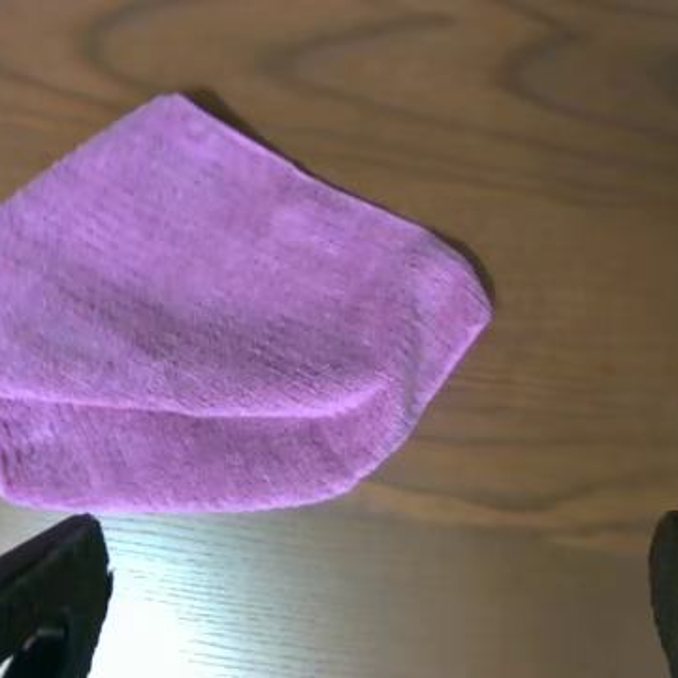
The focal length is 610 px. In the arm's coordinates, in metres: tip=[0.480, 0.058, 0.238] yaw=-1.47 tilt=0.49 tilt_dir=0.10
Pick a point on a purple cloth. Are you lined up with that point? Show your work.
Purple cloth: pixel (193, 328)
Going straight down, the gripper lands at: (371, 425)
Gap right in the picture: about -0.099 m
Gap up in the picture: about 0.053 m
Picture right, in the arm's axes = (cos(yaw), sin(yaw)) = (cos(-1.47), sin(-1.47)) = (0.101, -0.995)
Picture up, in the arm's axes = (-sin(yaw), cos(yaw)) = (0.995, 0.101)
Move = gap right * picture right + gap up * picture up = -0.099 * (0.101, -0.995) + 0.053 * (0.995, 0.101) = (0.043, 0.104) m
Goal = tip + move = (0.480, 0.058) + (0.043, 0.104) = (0.523, 0.162) m
Distance to move = sqrt(0.043^2 + 0.104^2) = 0.113 m
Lined up (within 0.02 m)? 0.113 >= 0.02, so no
